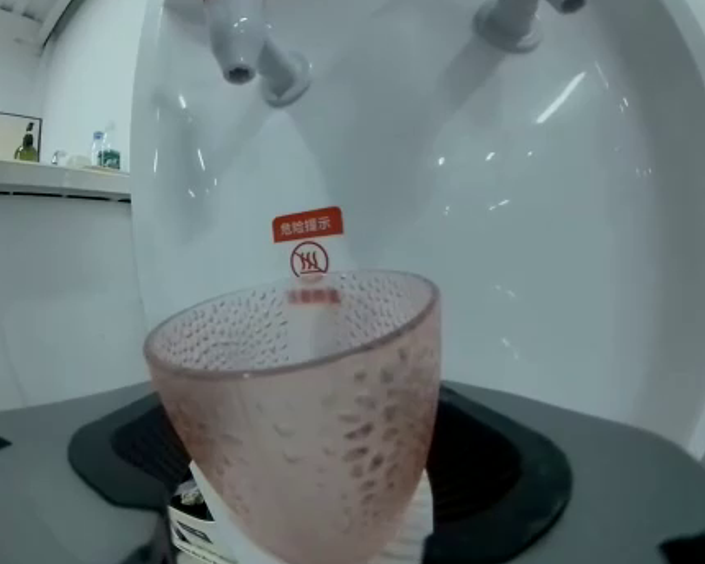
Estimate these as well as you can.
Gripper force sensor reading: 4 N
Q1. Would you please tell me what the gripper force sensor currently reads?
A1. It reads 4 N.

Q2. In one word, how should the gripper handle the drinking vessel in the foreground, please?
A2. Gently

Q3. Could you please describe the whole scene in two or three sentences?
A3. A translucent pinkish cup with a dimpled texture is in the foreground, in front of a glossy white surface with two spouts at the top. Behind the cup are a red and white warning label and a black tray set in a grey base. On the left, a shelf holds a few bottles against a white wall.

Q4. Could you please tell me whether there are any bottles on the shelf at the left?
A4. Yes, there are.

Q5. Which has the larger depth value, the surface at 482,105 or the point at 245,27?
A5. the surface at 482,105

